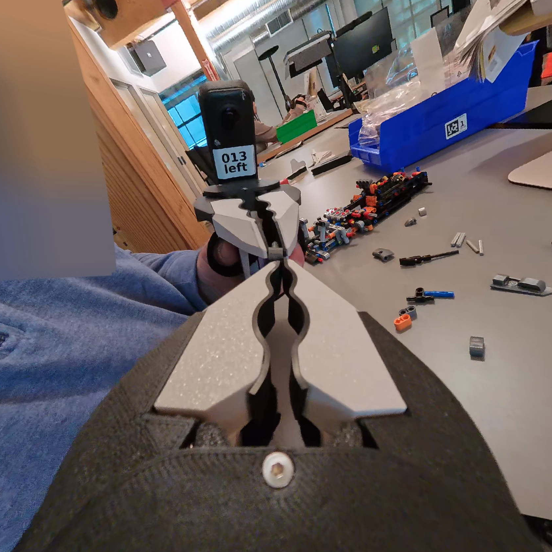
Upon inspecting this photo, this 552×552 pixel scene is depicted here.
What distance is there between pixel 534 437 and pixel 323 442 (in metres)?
0.150

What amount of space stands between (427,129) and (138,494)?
65.4 centimetres

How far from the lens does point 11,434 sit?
13.6 cm

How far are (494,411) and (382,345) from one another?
14.4cm

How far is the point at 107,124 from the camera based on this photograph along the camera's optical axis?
0.641m

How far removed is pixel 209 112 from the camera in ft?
0.762

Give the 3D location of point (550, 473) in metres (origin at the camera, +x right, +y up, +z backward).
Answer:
(0.139, -0.101, -0.127)

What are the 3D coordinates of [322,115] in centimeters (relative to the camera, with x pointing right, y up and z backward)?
(38.2, 129.4, -220.3)

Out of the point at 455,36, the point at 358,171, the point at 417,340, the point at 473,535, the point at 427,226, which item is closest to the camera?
the point at 473,535

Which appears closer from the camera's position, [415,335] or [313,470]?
[313,470]

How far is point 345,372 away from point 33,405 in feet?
0.594

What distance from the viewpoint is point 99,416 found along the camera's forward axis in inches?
2.42

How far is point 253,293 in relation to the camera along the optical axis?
0.104m

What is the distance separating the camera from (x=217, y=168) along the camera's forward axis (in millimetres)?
268

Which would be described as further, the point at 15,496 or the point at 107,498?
the point at 15,496

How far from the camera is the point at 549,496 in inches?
4.79

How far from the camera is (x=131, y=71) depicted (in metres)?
4.808

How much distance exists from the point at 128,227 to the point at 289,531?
84.1 centimetres

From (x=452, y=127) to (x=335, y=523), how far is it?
2.196ft

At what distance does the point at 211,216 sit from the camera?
0.194m

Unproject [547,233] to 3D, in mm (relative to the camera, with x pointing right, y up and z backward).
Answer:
(261, 40, -251)

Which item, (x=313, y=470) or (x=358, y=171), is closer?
(x=313, y=470)

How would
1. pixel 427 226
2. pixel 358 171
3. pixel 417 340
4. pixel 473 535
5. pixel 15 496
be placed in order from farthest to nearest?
pixel 358 171 → pixel 427 226 → pixel 417 340 → pixel 15 496 → pixel 473 535
